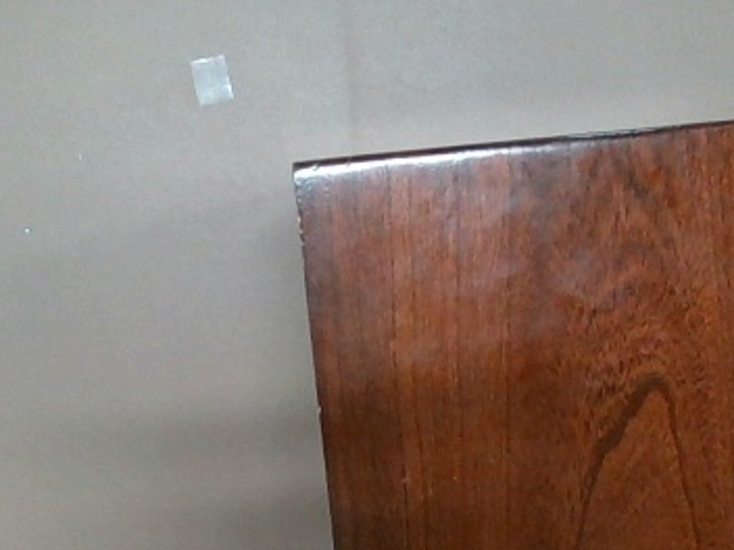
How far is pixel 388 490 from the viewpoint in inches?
14.78

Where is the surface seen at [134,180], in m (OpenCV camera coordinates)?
(-0.162, -0.065, 0.567)

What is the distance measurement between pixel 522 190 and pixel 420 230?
4.9 centimetres

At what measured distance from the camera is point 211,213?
0.571 m

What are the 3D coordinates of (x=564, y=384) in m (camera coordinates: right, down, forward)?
(0.091, 0.051, 0.375)

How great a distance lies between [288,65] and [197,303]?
17.5 centimetres

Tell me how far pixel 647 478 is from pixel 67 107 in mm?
439

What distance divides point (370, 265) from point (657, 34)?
0.326 metres

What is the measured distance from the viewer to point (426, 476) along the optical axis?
1.232 feet

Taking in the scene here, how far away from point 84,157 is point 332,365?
0.958 ft

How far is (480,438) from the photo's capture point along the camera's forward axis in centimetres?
37.5

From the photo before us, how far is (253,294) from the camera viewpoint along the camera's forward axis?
57.6 cm

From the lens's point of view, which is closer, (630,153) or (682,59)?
(630,153)

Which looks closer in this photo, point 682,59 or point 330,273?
point 330,273

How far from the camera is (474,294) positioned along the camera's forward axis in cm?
37.1

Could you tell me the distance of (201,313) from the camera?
1.889 feet

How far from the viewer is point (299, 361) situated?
1.904ft

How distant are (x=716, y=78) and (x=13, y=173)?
489mm

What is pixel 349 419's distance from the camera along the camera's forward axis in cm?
37.2

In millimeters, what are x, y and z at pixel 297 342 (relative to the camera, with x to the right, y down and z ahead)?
(-50, 49, 580)
